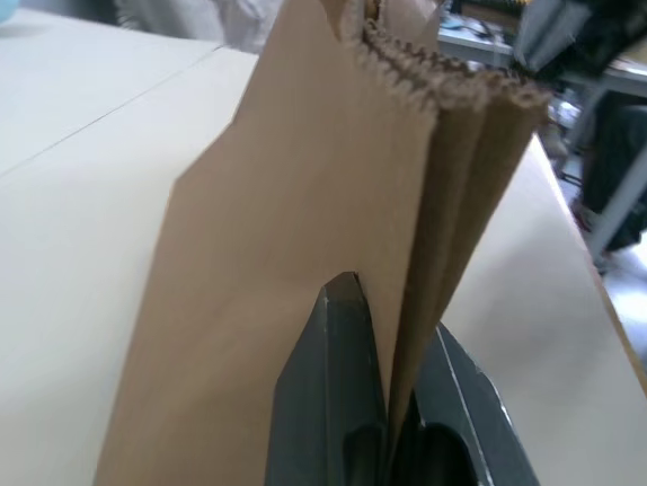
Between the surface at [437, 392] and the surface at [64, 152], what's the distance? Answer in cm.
Around 35.6 cm
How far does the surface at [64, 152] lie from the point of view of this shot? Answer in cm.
Around 33.2 cm
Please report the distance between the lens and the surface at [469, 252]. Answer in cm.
Around 6.2 cm
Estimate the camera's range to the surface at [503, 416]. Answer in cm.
Around 6.2 cm
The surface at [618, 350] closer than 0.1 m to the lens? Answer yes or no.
No
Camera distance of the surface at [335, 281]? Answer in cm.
Around 8.5 cm
